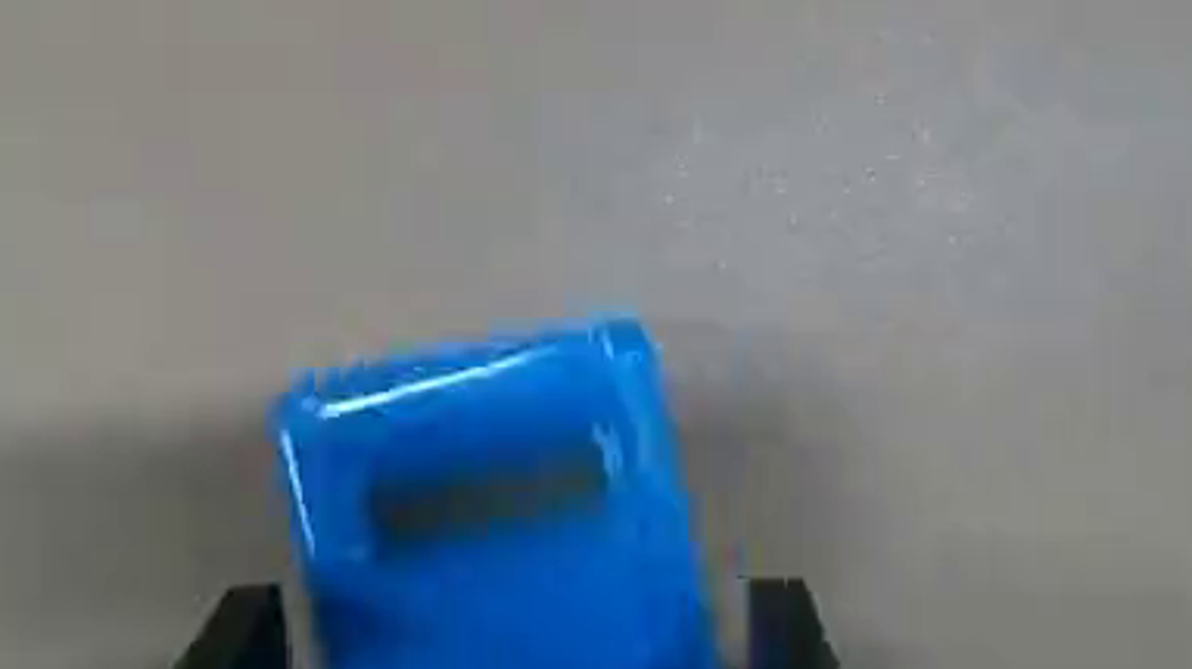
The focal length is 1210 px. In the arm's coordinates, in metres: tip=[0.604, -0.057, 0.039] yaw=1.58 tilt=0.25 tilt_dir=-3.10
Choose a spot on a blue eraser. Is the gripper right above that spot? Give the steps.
Blue eraser: pixel (508, 602)
Going straight down, the gripper lands at: (526, 620)
Offset right in the picture ≈ -0.001 m
Offset up in the picture ≈ 0.003 m
Picture right, in the arm's axes = (cos(yaw), sin(yaw)) = (cos(1.58), sin(1.58)) = (-0.009, 1.000)
Picture up, in the arm's axes = (-sin(yaw), cos(yaw)) = (-1.000, -0.009)
Move = offset right × picture right + offset up × picture up = -0.001 × (-0.009, 1.000) + 0.003 × (-1.000, -0.009) = (-0.003, -0.001) m
New position = tip + move = (0.604, -0.057) + (-0.003, -0.001) = (0.601, -0.058) m
Length of the move = √((-0.003)² + (-0.001)²) = 0.003 m
Lined up (within 0.02 m)? 0.003 < 0.02, so yes
